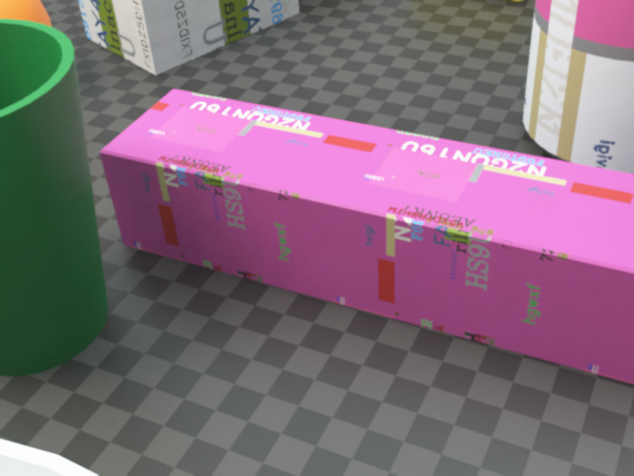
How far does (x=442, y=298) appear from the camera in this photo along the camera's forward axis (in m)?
0.246

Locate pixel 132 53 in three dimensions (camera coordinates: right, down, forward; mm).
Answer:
(-90, -90, 407)

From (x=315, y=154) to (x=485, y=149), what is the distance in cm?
5.3

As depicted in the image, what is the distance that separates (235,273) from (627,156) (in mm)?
148

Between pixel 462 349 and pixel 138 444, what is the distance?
0.098 m

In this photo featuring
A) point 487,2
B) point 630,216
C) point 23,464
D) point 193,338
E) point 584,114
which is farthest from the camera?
point 487,2

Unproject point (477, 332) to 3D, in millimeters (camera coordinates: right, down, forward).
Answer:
(48, 28, 248)

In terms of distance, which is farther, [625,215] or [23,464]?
[625,215]

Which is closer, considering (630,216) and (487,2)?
(630,216)

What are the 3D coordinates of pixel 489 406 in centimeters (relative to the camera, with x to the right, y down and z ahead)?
(4.8, 4.7, 23.2)

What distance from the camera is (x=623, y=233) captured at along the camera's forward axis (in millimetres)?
224

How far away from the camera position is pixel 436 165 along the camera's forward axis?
0.254 metres

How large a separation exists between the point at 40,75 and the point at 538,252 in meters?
0.150

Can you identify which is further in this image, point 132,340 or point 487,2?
point 487,2

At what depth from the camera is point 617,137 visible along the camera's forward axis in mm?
299

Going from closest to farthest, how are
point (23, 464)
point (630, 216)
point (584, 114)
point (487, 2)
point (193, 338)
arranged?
point (23, 464)
point (630, 216)
point (193, 338)
point (584, 114)
point (487, 2)

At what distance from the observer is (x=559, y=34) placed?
0.293m

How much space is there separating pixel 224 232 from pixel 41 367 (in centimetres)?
7.0

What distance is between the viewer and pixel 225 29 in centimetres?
41.7

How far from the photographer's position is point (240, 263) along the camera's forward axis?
0.905 feet

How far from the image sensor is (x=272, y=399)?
23.8 centimetres

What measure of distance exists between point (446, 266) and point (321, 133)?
65mm

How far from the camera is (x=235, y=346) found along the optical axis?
0.256m
